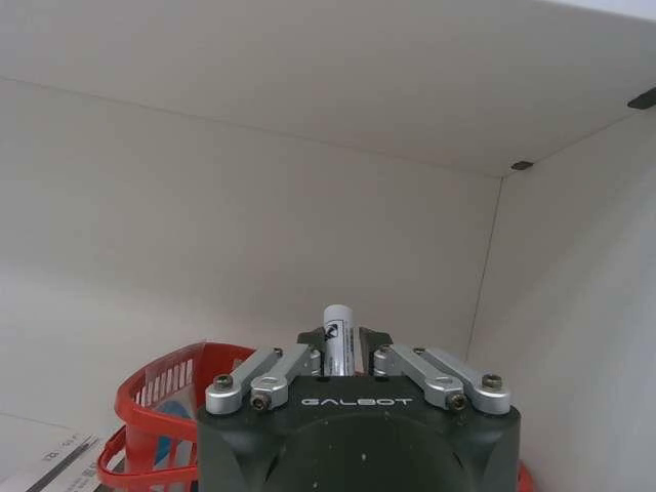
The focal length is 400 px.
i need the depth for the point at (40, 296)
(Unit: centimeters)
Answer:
40.0 centimeters
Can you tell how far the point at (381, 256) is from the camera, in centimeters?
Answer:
39.0 centimeters
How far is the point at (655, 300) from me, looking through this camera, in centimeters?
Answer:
18.8 centimeters
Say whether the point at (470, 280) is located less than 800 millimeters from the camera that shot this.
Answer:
Yes
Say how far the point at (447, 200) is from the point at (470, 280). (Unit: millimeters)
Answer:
81 millimeters
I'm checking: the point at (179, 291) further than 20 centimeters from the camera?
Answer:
Yes
